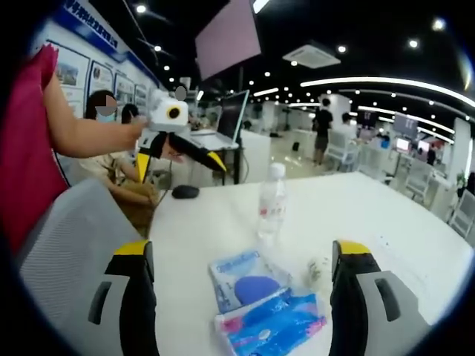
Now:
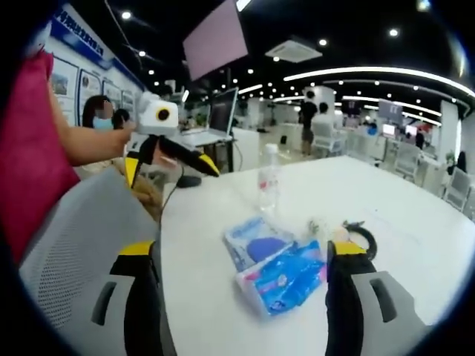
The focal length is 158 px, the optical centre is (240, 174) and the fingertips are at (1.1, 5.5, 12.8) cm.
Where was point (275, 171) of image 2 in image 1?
[279, 198]
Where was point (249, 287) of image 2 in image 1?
[224, 338]
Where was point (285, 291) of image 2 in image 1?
[266, 342]
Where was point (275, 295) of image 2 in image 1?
[253, 349]
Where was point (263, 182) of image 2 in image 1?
[264, 209]
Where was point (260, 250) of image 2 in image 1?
[249, 291]
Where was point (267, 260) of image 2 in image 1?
[255, 305]
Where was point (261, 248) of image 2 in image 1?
[251, 289]
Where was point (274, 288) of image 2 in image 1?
[253, 341]
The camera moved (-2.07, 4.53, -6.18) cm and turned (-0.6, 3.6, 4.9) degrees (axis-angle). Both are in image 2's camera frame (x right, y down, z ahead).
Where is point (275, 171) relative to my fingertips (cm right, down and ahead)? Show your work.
Same point in image 1: (279, 198)
Lens distortion: small
With the camera's turn undone = (279, 198) rotated by (0.6, -3.6, -4.9) degrees = (270, 193)
Disparity in y = 193 - 171 = 22 px
Pixels from centre = 193 - 174 = 19 px
Depth = (focal length * move down - pixels from centre * move ahead) / disparity = (158 * 4.53 - 19 * (-6.18)) / 22 = (715.74 - (-117.42)) / 22 = 833.16 / 22 = 37.9 cm
Right of the camera = (x - centre x) * depth / focal length = (275 - 240) * 37.9 / 158 = 8.4 cm
Down from the camera = (y - centre y) * depth / focal length = (171 - 174) * 37.9 / 158 = -0.7 cm
Offset = (right, down, depth) - fingertips = (8.4, -0.7, 37.9) - (1.1, 5.5, 12.8) = (7.3, -6.2, 25.1) cm
Would closing now pinch that exact spot? no
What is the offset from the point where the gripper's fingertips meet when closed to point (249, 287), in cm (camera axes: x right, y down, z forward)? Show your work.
Same point in image 1: (224, 338)
Lens distortion: too large to triangulate
Estimated depth: about 17.2 cm
Right of the camera: about 1.1 cm
Down from the camera: about 15.1 cm
Offset = (right, down, depth) - fingertips = (1.1, 15.1, 17.2) - (1.1, 5.5, 12.8) = (0.0, 9.6, 4.4) cm
Would closing now pinch that exact spot? no
